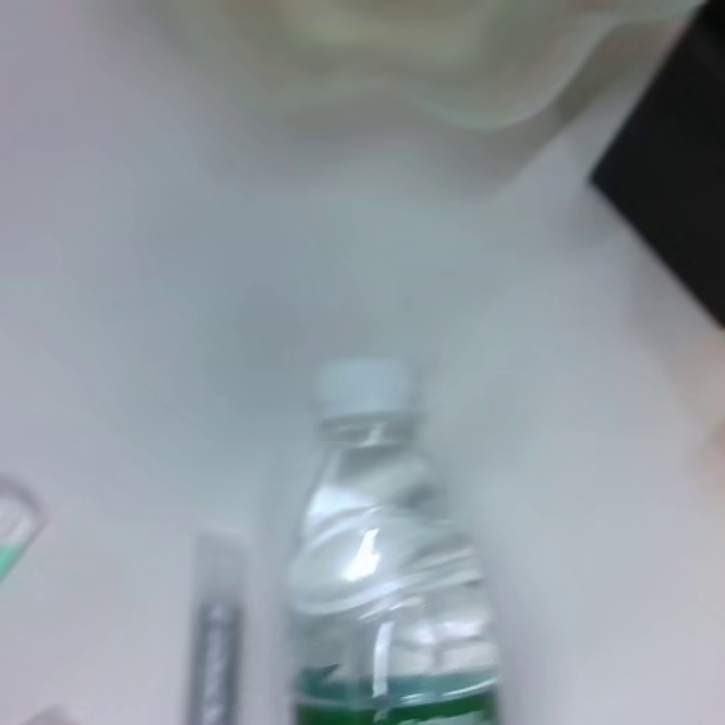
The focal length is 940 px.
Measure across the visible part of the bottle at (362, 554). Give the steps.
Physical span ≈ 5.5 cm
Edge pixels: (295, 554), (476, 554)
Span in pixels = 476 - 295 = 181 px
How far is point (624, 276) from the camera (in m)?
0.326
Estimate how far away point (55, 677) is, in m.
0.297
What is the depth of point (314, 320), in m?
0.320
